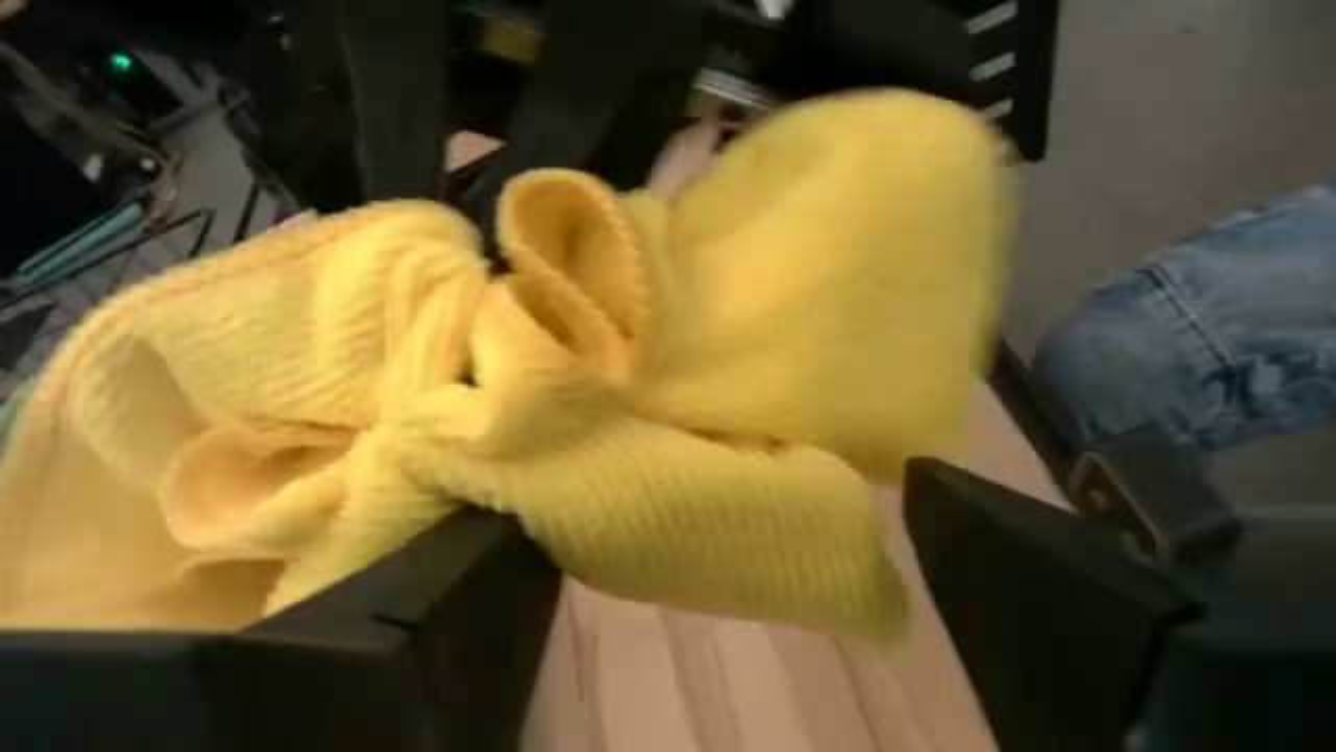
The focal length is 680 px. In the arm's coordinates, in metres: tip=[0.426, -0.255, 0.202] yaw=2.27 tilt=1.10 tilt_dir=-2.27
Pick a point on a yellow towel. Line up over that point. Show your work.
Yellow towel: pixel (660, 393)
Going straight down, the gripper lands at: (736, 501)
Error right in the image ≈ -0.006 m
Error up in the image ≈ 0.007 m
Image right, in the arm's axes = (cos(yaw), sin(yaw)) = (cos(2.27), sin(2.27)) = (-0.644, 0.765)
Image up, in the arm's axes = (-sin(yaw), cos(yaw)) = (-0.765, -0.644)
Move = error right * image right + error up * image up = -0.006 * (-0.644, 0.765) + 0.007 * (-0.765, -0.644) = (-0.001, -0.009) m
Goal = tip + move = (0.426, -0.255) + (-0.001, -0.009) = (0.425, -0.264) m
Distance to move = sqrt((-0.001)^2 + (-0.009)^2) = 0.009 m
Lined up to begin with (within 0.02 m)? 0.009 < 0.02, so yes
